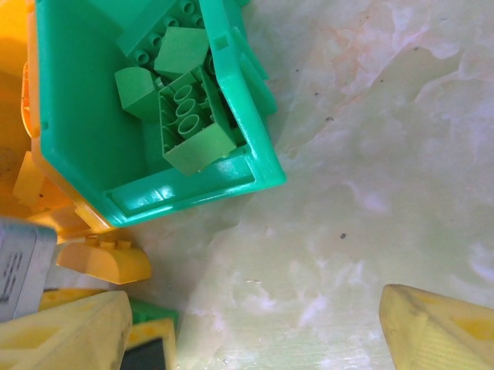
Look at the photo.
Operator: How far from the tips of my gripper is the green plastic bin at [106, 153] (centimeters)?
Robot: The green plastic bin at [106, 153] is located 15.1 cm from the end effector's fingertips.
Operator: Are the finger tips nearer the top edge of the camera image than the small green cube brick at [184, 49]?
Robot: No.
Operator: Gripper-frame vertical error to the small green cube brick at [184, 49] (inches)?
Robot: The gripper's vertical error to the small green cube brick at [184, 49], expressed in its own frame, is 2.8 in up.
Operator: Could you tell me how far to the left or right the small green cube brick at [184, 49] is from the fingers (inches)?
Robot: Seen from the wrist camera, the small green cube brick at [184, 49] is offset from the fingertips by 1.8 in left.
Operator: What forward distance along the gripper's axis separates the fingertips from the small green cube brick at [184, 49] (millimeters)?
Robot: The axial distance from the jaws to the small green cube brick at [184, 49] is 146 mm.
